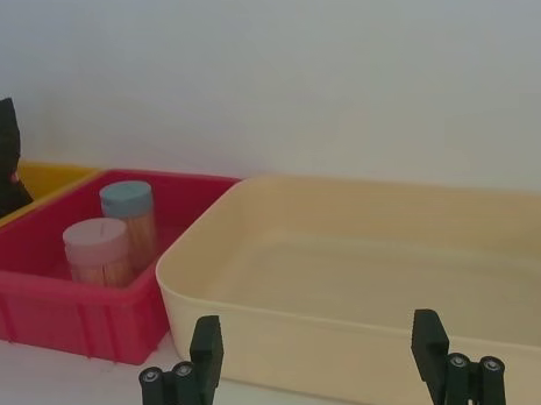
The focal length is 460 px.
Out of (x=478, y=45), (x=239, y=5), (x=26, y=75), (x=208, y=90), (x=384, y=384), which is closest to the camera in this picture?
(x=384, y=384)

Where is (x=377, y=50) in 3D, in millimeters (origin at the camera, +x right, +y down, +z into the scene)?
(105, -148, 449)

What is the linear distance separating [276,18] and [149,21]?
0.458 feet

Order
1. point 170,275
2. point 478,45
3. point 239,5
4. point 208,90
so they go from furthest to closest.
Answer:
point 208,90
point 239,5
point 478,45
point 170,275

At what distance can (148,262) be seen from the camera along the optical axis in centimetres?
48.1

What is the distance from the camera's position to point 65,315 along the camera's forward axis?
34.5cm

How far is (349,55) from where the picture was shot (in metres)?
0.458

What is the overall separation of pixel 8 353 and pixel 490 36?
498 mm

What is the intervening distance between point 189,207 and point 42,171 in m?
0.196

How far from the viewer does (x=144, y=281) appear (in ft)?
1.100

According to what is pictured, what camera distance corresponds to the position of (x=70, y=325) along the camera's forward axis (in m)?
0.350

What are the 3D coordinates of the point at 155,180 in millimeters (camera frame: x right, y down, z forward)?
(-135, -25, 550)

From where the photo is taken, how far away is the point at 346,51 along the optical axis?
1.502 feet

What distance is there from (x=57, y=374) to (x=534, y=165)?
468 millimetres

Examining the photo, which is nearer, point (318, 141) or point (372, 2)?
point (372, 2)

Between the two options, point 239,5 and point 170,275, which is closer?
point 170,275

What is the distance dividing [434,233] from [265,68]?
251 mm

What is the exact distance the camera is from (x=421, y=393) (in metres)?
0.280

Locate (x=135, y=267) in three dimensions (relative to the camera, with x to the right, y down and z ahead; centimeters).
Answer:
(-13.8, 6.6, 47.6)

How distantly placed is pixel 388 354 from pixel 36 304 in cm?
25.8

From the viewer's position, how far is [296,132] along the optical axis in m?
0.502

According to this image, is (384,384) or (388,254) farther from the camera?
(388,254)

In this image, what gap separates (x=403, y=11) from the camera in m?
0.430
